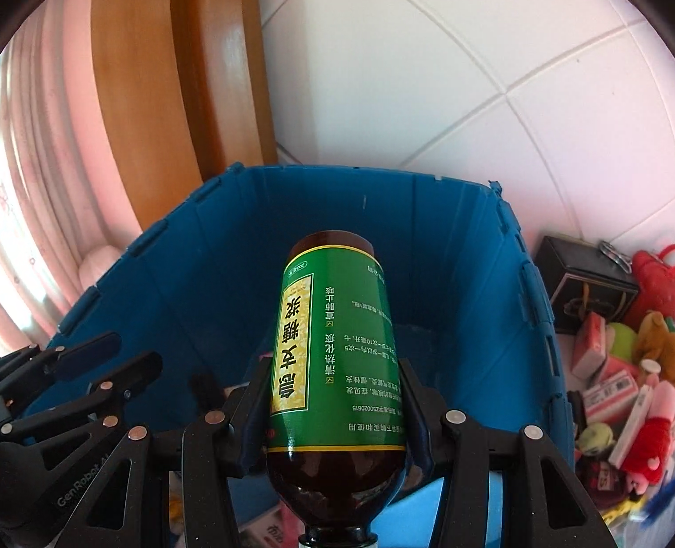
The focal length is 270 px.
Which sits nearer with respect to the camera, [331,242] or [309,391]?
[309,391]

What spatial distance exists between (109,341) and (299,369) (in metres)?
0.139

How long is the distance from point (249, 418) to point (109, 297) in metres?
0.242

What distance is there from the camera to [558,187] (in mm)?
390

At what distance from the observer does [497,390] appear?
0.536ft

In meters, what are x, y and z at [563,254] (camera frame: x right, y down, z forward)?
(0.428, -0.046, 0.390)

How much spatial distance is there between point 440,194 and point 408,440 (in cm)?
33.2

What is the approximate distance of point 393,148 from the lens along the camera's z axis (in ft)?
1.525

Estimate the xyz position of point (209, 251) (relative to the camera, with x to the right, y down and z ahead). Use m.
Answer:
(-0.174, -0.033, 0.344)

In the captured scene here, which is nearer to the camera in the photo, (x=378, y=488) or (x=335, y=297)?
(x=378, y=488)

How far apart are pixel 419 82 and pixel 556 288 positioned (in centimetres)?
44.0

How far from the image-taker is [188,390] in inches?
12.19

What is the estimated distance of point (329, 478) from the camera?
0.061 meters

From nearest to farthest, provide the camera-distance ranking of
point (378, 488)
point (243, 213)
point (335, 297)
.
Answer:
point (378, 488)
point (335, 297)
point (243, 213)

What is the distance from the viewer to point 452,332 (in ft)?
1.132

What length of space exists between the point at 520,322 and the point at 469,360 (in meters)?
0.100

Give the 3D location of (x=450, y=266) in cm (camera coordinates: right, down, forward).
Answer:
(17.3, -1.3, 39.7)

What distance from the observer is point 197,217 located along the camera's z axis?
0.317 m

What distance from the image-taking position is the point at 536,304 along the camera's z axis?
0.491ft

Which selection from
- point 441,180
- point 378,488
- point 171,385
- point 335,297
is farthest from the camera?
point 441,180

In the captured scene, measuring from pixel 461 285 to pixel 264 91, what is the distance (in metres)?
0.444

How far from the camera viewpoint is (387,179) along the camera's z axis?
353mm

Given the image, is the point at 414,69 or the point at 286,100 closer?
the point at 414,69
